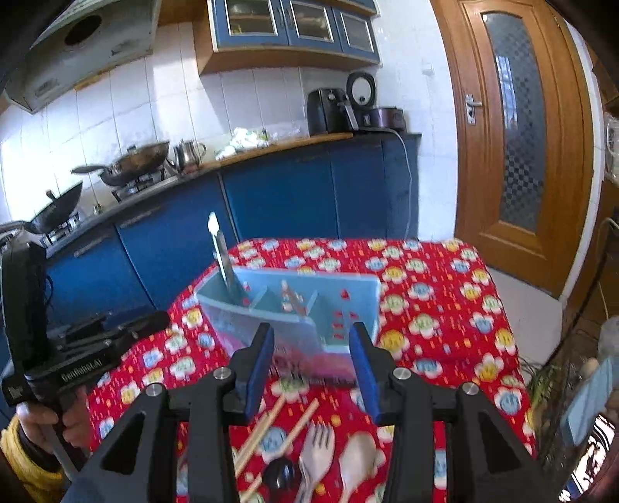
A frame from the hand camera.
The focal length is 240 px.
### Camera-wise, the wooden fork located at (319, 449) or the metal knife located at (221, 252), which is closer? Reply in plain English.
That would be the wooden fork.

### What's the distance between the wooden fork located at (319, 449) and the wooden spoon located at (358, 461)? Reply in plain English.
My estimate is 37mm.

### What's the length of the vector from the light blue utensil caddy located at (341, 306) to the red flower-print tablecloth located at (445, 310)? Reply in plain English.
Around 165mm, point to point.

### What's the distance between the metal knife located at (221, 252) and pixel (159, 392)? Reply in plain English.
Straight line: 224mm.

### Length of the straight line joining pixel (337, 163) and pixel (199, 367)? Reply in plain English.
Roughly 941mm.

